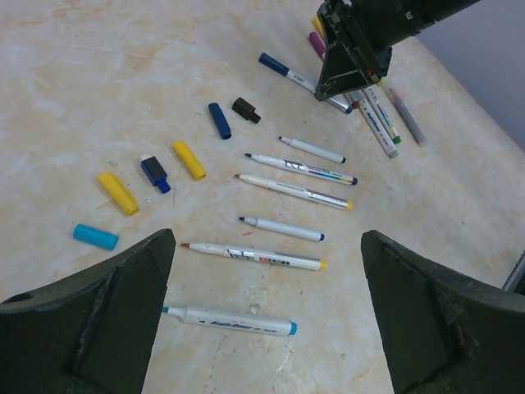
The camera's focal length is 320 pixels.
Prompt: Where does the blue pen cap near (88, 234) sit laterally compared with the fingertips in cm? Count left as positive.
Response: +14

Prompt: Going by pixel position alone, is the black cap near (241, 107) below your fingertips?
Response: no

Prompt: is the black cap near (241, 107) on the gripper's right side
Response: no

